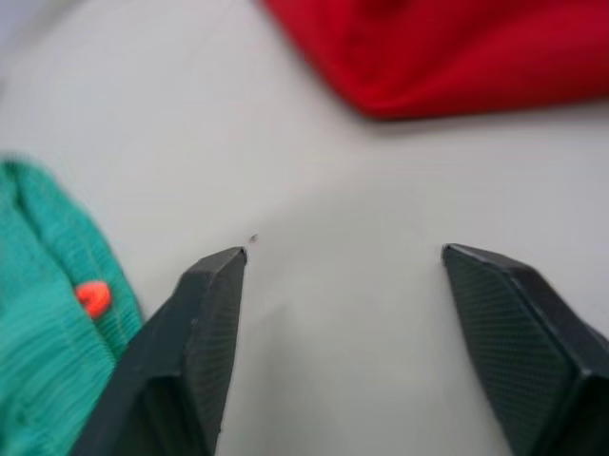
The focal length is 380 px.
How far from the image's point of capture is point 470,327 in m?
0.08

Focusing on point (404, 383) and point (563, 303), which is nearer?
point (563, 303)

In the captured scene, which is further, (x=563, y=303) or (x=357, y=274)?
(x=357, y=274)

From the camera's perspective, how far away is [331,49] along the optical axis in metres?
0.16

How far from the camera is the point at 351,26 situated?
16.3 cm

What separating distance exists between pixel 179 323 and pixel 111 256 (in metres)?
0.12

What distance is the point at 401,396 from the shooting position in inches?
3.47

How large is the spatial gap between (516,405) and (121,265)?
0.500 ft

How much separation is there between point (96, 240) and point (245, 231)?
86mm

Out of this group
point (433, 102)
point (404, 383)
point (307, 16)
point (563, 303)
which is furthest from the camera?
point (307, 16)

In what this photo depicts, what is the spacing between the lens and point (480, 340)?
7.7 cm

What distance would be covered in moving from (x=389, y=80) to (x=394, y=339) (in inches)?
3.79

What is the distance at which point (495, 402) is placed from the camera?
7.4 cm

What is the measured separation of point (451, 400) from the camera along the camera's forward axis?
0.08m

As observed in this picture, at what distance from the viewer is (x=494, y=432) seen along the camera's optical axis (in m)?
0.08

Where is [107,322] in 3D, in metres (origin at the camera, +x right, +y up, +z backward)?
(-0.072, -0.035, -0.135)

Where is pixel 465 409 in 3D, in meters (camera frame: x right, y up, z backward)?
(0.036, -0.040, -0.082)

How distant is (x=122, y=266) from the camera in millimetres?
161

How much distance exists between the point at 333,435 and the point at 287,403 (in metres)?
0.01

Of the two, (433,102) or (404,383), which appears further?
(433,102)

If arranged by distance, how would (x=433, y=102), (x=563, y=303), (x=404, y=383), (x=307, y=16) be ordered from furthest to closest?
(x=307, y=16)
(x=433, y=102)
(x=404, y=383)
(x=563, y=303)

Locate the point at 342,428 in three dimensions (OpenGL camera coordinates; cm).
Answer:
(0.9, -4.8, -8.9)

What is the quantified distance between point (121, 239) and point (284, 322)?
0.339 ft
